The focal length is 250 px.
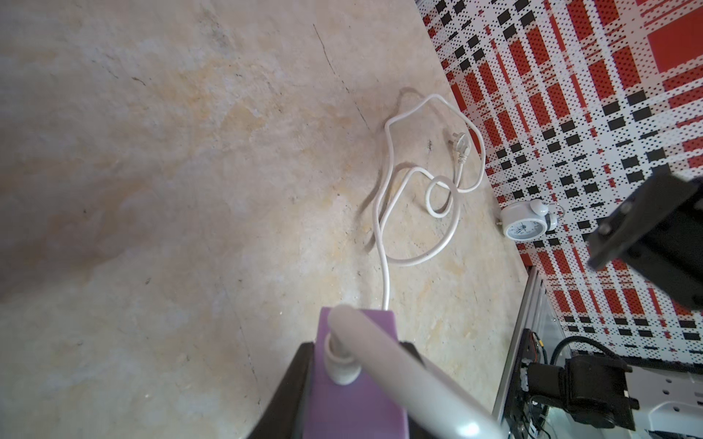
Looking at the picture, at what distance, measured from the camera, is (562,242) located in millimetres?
630

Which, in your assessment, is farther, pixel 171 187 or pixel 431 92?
pixel 431 92

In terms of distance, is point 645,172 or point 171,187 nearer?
point 171,187

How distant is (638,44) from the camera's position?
1.430 feet

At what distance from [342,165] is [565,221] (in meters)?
0.61

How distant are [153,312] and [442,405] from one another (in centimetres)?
19.4

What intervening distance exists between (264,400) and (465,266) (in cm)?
36.7

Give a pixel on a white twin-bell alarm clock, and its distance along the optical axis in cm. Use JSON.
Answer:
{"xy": [525, 226], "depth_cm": 54.1}

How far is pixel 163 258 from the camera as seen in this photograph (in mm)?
176

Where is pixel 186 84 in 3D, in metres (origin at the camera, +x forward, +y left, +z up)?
(0.211, 0.144, 0.106)

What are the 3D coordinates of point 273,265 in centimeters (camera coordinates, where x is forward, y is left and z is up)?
(22.5, 7.5, -4.1)

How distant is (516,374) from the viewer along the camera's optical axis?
0.44 metres

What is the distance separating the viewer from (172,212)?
18.5 centimetres

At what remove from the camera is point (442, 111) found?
0.52m

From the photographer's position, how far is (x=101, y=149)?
0.17 m

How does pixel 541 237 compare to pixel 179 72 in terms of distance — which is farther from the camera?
pixel 541 237

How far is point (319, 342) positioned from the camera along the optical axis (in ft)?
0.29

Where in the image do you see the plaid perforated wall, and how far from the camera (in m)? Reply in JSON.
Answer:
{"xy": [571, 114], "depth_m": 0.526}

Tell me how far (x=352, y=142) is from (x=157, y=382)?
0.932 feet

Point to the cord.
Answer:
(385,262)
